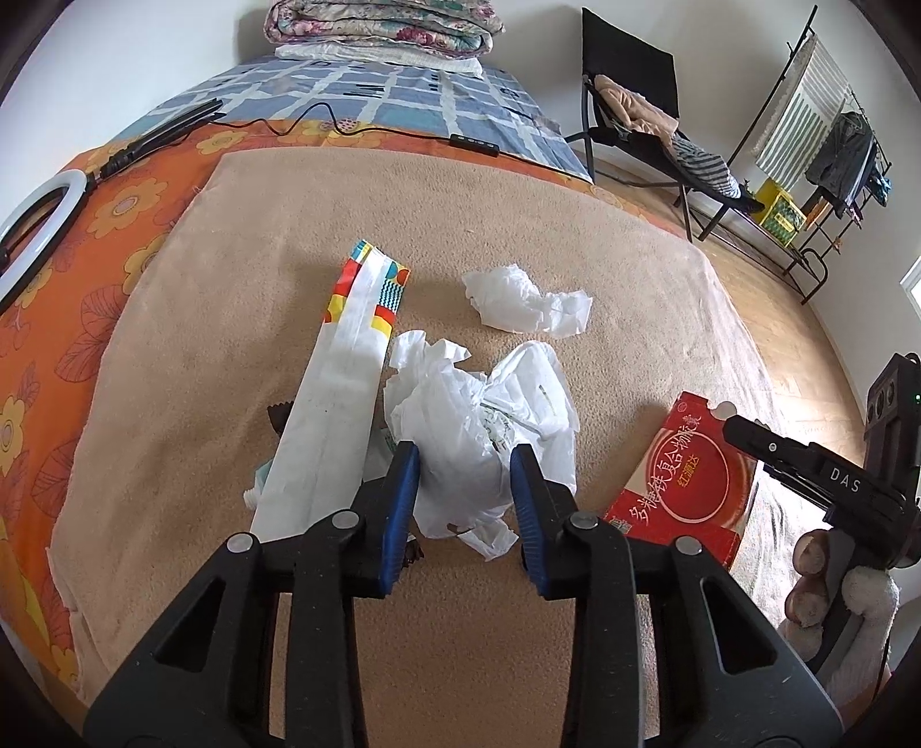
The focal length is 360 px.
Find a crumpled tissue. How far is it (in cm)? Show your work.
Pixel: (522, 301)
Edge pixels: (463, 285), (589, 321)
Apparent size = √((589 - 463)² + (321 - 285)²) = 131 px
Real size ≈ 8.3 cm
Distance = focal length × real size / apparent size = 360 × 8.3 / 131 = 22.8 cm
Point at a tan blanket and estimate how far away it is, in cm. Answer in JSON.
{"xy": [242, 275], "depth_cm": 19.9}
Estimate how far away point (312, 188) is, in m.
0.262
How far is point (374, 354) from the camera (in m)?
0.177
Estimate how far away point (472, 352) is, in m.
0.216
